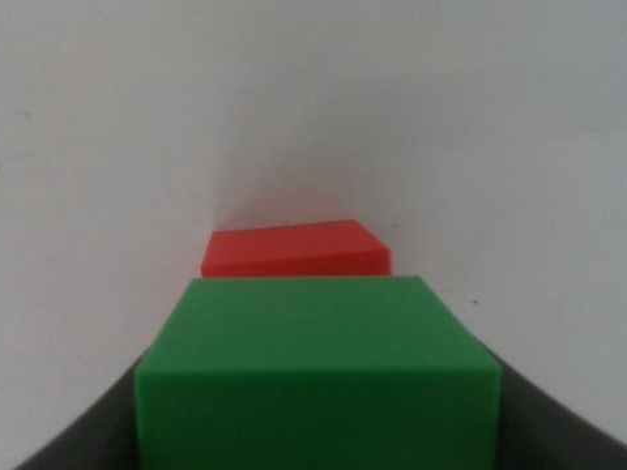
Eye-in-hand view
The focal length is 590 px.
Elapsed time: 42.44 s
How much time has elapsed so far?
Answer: The elapsed time is 42.44 seconds.
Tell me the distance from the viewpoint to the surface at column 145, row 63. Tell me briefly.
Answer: Roughly 183 mm from the viewpoint.
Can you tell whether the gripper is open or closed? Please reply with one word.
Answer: Unclear
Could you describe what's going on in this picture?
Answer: A green block fills the lower middle of the view, with a red block partly hidden behind it. Both are seen against a plain, pale grey surface with a few small specks, and dark shadowy areas flank the green block at the bottom.
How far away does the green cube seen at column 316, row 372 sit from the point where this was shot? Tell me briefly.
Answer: The depth is 88 mm.
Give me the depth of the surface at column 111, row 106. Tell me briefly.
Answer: It's about 184 mm away.
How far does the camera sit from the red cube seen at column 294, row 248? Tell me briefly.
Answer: It's about 166 mm away.
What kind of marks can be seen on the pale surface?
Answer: A few small dark specks
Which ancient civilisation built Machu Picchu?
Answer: The Inca
